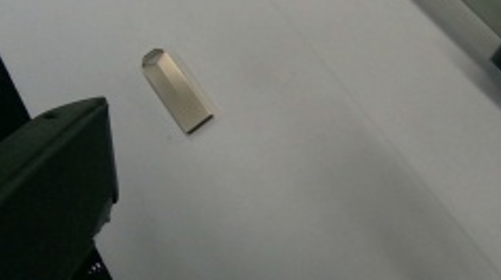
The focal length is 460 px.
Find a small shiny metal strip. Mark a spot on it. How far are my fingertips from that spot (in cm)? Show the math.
Where the fingertips would meet: pixel (332, 126), depth ~ 11.2 cm
Small shiny metal strip: pixel (183, 98), depth ~ 18.2 cm
Forward = object depth - fingertip depth = 18.2 - 11.2 = 7.0 cm
Right of the fingertips ~ -5.3 cm
Down from the fingertips ~ -0.6 cm
Straight-line distance = sqrt(forward**2 + right**2 + down**2) = sqrt(7.0**2 + (-5.3)**2 + (-0.6)**2) = 8.8 cm
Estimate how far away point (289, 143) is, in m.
0.172
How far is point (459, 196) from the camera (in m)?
0.158
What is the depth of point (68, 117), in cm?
7.6
